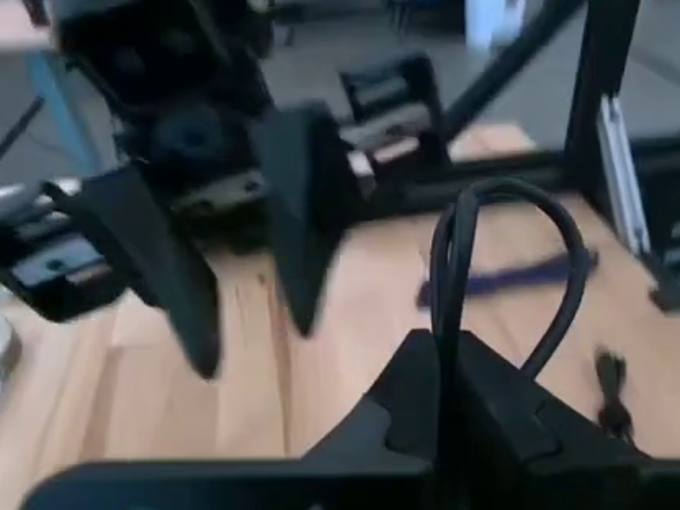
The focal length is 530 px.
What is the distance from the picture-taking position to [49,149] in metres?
2.622

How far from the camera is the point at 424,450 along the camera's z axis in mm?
60

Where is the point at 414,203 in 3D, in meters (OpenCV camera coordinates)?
(0.079, -0.053, 0.549)

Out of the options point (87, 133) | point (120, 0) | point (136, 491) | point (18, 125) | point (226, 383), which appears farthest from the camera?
point (18, 125)

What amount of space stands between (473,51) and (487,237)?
10.367 feet

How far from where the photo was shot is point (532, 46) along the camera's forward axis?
458 millimetres

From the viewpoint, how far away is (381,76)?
0.679 feet

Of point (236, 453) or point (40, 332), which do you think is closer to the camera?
point (236, 453)

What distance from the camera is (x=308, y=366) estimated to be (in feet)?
1.355

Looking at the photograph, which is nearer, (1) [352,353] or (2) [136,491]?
(2) [136,491]

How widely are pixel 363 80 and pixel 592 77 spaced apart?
37.4cm

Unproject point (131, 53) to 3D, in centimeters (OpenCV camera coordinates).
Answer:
(-7.0, -6.8, 18.8)

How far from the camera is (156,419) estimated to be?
39.1 cm

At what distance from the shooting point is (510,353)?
39.8 centimetres

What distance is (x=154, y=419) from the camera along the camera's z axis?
39.1 cm

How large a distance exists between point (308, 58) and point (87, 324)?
10.069ft

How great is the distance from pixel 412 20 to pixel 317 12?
2.427 ft

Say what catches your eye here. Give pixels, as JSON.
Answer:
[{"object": "black cable", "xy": [569, 298]}]
